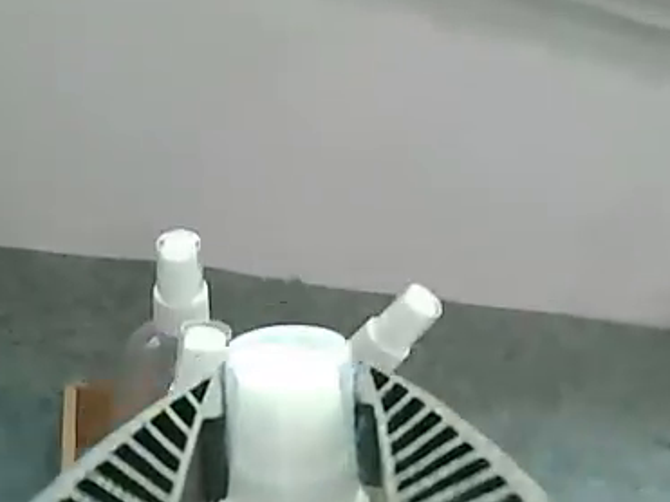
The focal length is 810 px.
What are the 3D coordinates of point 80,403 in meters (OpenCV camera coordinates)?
(-0.134, 0.081, 0.423)

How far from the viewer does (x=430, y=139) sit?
623 millimetres

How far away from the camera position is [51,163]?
0.56 metres

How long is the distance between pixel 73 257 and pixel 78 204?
0.04 metres

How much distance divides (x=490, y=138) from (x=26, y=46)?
1.114ft

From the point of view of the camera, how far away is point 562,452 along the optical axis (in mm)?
603

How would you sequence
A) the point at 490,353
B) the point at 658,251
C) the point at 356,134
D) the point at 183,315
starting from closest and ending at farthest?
1. the point at 183,315
2. the point at 356,134
3. the point at 490,353
4. the point at 658,251

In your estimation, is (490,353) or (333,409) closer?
(333,409)

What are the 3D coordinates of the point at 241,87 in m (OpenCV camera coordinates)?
(-0.065, -0.112, 0.561)

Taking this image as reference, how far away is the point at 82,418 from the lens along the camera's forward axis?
41.9cm

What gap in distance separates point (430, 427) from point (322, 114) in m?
0.48

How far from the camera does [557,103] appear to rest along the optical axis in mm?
633

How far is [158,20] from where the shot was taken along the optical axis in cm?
52.0

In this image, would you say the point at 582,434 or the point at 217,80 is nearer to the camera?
the point at 217,80

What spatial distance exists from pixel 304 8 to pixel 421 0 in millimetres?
80

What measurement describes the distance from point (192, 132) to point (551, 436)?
13.52 inches

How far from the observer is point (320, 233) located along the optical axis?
64.8 cm

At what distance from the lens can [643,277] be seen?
76.7cm

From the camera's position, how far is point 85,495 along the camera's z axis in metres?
0.10

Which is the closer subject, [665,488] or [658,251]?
[665,488]

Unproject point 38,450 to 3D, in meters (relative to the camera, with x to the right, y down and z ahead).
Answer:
(-0.160, 0.108, 0.432)

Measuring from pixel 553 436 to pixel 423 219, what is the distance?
193 mm

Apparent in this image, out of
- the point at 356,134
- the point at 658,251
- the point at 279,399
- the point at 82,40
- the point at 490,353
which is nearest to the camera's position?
the point at 279,399
